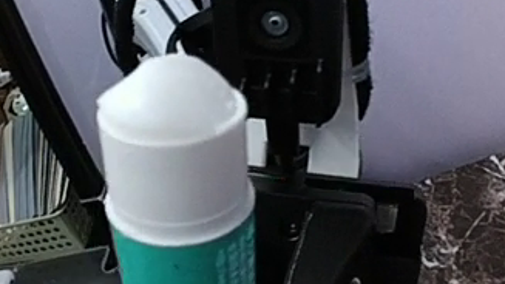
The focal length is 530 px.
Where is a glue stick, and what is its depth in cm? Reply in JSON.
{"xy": [170, 122], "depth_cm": 6.7}
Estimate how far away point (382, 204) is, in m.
0.166
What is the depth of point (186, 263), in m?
0.072
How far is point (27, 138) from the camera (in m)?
0.747
